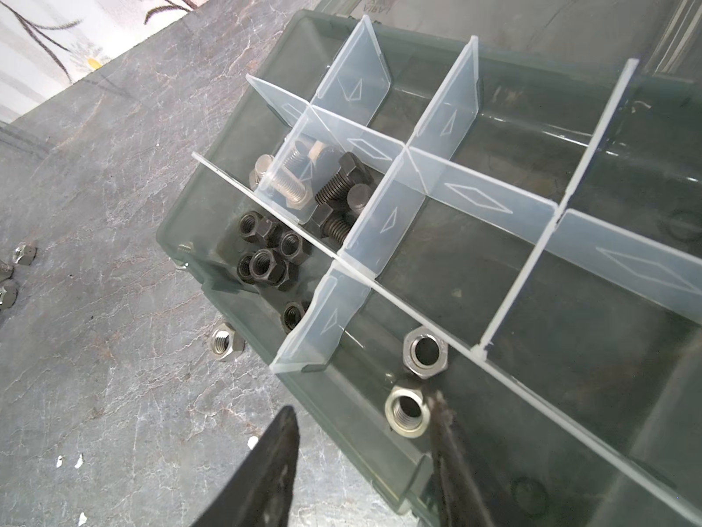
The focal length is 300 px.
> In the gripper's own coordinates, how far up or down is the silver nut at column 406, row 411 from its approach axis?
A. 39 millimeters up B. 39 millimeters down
B
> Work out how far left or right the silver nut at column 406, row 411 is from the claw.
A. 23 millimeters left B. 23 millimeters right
B
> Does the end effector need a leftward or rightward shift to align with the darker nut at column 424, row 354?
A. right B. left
A
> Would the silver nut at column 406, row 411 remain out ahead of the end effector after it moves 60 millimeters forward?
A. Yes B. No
B
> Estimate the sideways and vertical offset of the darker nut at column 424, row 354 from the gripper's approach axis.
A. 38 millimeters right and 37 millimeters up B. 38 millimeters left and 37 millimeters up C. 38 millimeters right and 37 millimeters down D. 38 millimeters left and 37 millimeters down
C
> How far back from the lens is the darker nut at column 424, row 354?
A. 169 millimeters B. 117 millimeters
A
